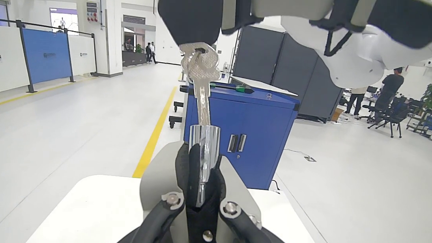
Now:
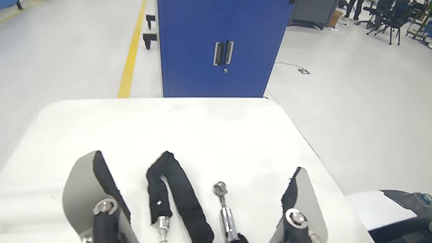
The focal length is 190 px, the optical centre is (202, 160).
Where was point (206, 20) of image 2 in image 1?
[224, 118]
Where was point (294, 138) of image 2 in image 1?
[301, 234]
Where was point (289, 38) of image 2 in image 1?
[295, 129]
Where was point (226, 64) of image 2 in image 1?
[239, 151]
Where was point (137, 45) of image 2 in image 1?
[162, 124]
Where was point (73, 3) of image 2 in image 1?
[116, 84]
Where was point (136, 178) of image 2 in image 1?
out of view
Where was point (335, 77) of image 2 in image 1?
[341, 165]
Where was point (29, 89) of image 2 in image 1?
[62, 148]
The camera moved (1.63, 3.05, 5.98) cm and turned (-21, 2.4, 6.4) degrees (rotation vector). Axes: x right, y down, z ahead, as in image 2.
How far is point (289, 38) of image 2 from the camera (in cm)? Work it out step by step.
In image 1: (295, 129)
Lens distortion: too large to triangulate
Depth: about 325.0 cm
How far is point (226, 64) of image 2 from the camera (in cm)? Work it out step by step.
In image 1: (239, 151)
Lens distortion: small
With the camera's turn undone = (239, 151) rotated by (21, -2.4, -6.4) degrees = (228, 73)
Shift in y = 73 - 64 = 9 px, too small to triangulate
Depth: about 100.0 cm
